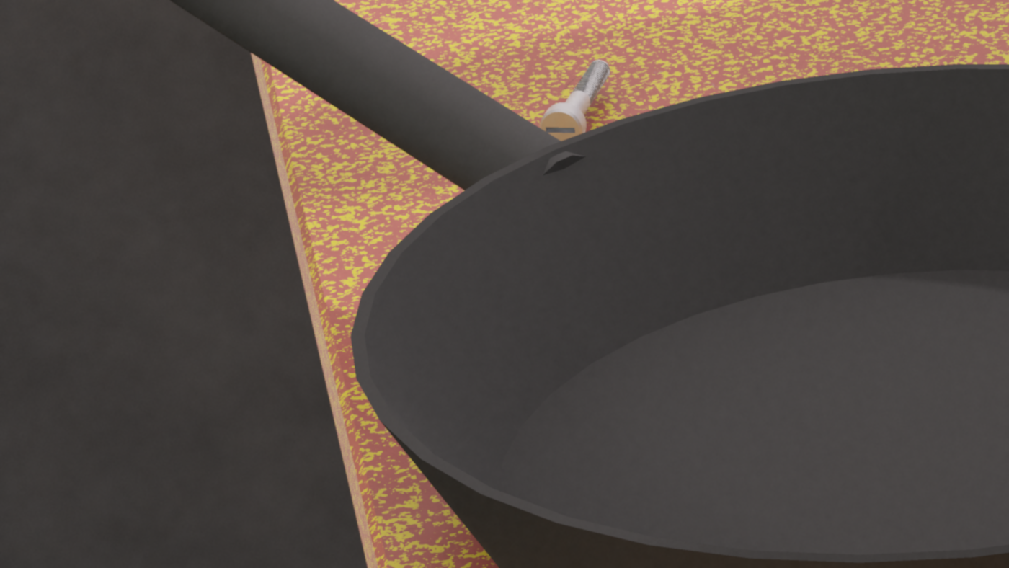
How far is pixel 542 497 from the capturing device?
917 mm

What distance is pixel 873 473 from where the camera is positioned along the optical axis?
0.912 m

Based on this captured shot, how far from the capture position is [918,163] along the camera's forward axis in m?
1.002

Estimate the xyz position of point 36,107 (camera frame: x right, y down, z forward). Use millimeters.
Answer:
(-221, -83, 2009)

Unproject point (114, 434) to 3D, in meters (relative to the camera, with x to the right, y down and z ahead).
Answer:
(-0.191, 0.074, 2.084)

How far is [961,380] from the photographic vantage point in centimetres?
94.8

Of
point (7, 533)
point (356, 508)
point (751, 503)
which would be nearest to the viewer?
point (751, 503)

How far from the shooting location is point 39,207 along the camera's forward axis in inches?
79.94

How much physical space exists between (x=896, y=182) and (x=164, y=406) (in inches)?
43.81

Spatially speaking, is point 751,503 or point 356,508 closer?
point 751,503

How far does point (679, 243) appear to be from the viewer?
993mm

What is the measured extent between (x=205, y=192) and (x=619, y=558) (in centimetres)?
123.5

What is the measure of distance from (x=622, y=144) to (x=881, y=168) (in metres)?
0.062

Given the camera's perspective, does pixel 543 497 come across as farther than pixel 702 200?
No

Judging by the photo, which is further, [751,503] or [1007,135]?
[1007,135]

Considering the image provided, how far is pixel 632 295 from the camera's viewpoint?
985mm

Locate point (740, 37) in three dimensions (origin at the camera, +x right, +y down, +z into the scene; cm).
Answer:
(6.4, -6.7, 115.5)

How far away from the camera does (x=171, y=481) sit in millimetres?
2099

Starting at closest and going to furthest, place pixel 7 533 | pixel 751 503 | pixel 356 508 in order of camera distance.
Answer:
1. pixel 751 503
2. pixel 356 508
3. pixel 7 533

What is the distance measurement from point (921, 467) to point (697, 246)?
4.14 inches

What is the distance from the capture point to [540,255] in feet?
3.195

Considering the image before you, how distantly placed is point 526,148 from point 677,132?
0.122ft

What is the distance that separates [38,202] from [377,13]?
85.2 centimetres
